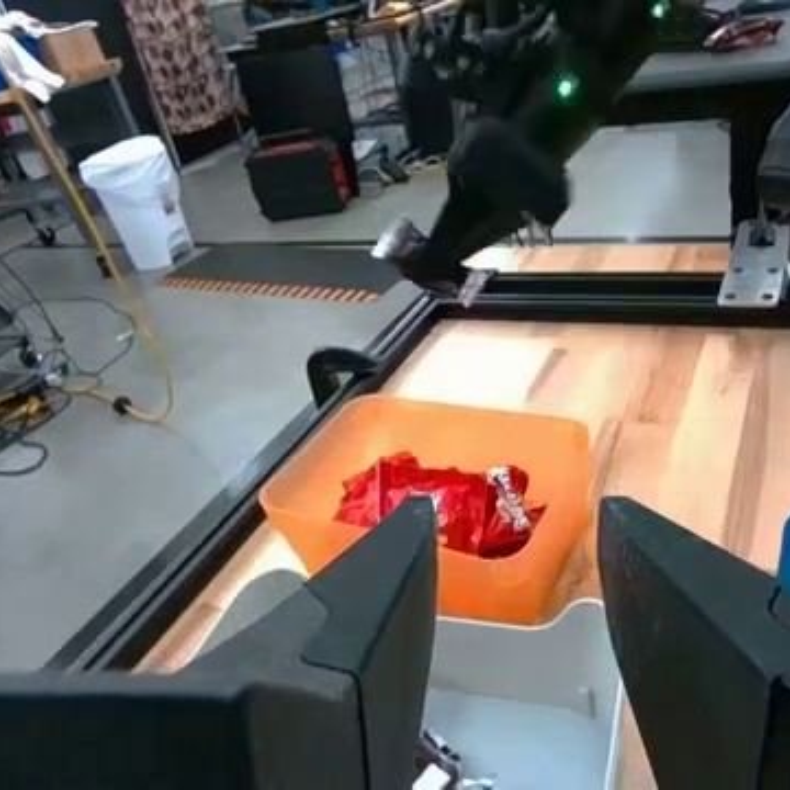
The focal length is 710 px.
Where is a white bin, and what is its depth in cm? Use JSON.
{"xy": [128, 172], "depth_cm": 365.2}
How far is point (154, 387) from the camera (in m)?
2.78
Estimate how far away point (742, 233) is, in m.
0.73
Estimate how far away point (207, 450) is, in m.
2.32
